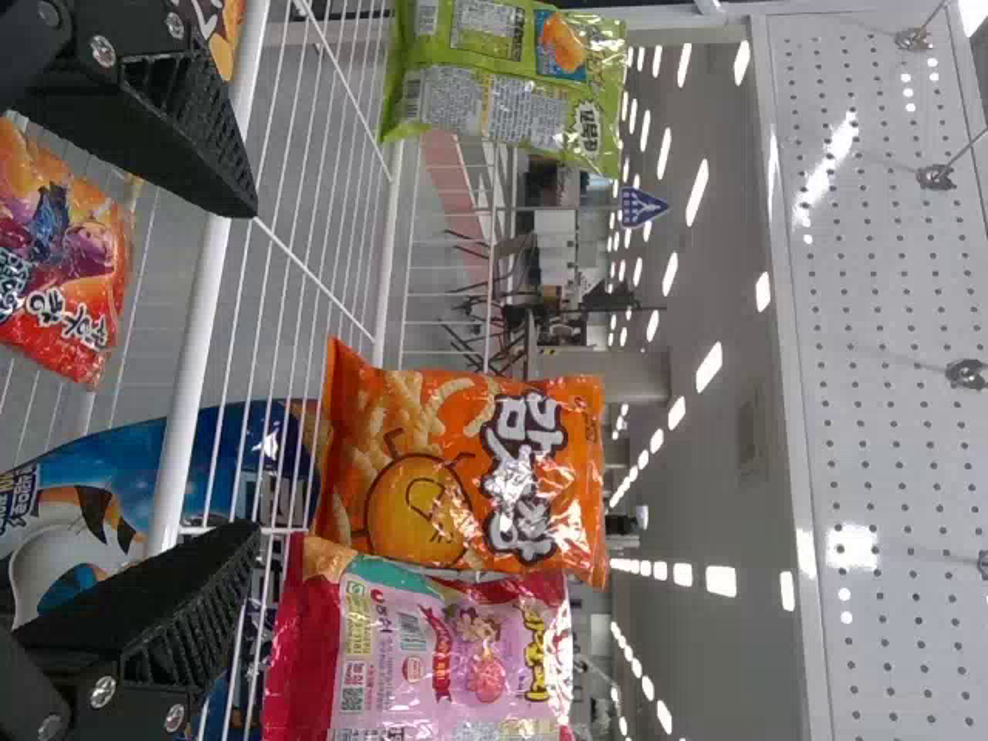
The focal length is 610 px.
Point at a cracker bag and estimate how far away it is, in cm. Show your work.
Position in the image: (460, 471)
Edges: (330, 446), (601, 479)
Size in the image = √((601 - 330)² + (479 - 446)²) = 273 px
Physical size ≈ 21.0 cm
Depth = focal length × physical size / size in the image = 610 × 21.0 / 273 = 46.9 cm
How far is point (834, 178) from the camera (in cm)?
53.6
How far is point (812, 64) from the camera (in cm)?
56.9
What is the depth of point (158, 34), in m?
0.12
